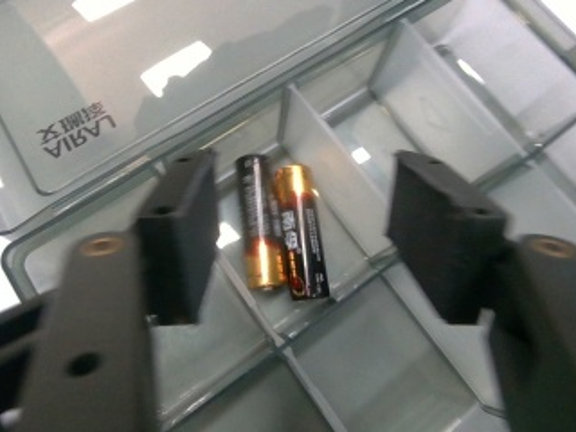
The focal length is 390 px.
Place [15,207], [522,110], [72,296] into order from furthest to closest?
[522,110] → [15,207] → [72,296]

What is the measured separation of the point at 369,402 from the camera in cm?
13.8

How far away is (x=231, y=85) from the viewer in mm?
163

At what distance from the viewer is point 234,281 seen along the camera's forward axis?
14.4cm

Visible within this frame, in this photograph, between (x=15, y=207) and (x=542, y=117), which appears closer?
(x=15, y=207)

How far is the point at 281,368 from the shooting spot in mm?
138

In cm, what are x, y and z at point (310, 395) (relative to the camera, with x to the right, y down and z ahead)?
(0.8, 6.3, 13.7)

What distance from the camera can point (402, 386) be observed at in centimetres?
14.0

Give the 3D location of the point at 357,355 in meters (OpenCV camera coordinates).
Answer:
(0.025, 0.051, 0.142)

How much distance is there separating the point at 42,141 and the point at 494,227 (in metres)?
0.150

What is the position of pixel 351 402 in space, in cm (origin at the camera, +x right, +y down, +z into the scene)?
(2.2, 6.6, 13.7)

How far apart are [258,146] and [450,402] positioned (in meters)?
0.121

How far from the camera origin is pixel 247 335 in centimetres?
14.0

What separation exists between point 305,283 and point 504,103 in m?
0.126

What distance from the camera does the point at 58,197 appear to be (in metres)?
0.133

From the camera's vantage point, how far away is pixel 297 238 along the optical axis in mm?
135

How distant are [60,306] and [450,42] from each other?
0.626 ft

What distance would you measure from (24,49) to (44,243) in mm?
99

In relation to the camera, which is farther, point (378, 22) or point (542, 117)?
point (542, 117)

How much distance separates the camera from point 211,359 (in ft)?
0.449

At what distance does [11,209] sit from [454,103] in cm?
15.6

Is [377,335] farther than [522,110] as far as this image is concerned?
No

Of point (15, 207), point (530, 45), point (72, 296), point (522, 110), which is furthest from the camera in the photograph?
point (522, 110)
